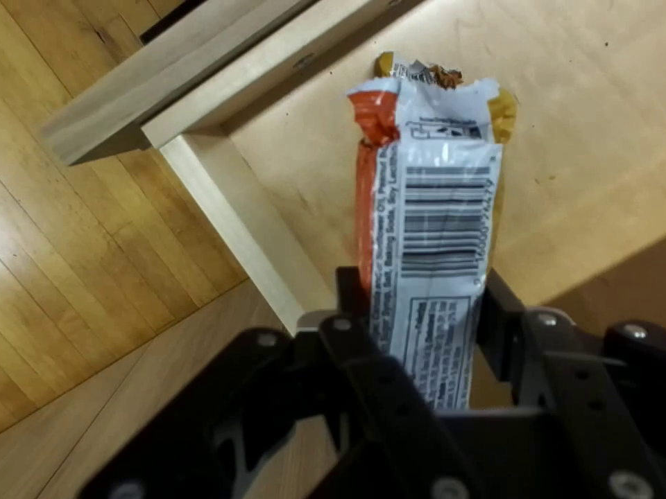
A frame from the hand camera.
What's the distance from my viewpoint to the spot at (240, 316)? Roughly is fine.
79 centimeters
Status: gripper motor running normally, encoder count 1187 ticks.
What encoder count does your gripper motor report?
The gripper motor reports an encoder count of 1187 ticks.
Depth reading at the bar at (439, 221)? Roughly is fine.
14 centimeters
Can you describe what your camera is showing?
My black gripper is holding a wrapped packet with white, orange and yellow parts over an open wooden drawer, with a wooden floor visible to the left.
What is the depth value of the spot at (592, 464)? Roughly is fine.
7 centimeters
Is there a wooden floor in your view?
Yes, a wooden floor is visible on the left side.
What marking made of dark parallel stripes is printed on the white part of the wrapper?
It is a barcode.
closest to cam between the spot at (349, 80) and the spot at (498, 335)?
the spot at (498, 335)
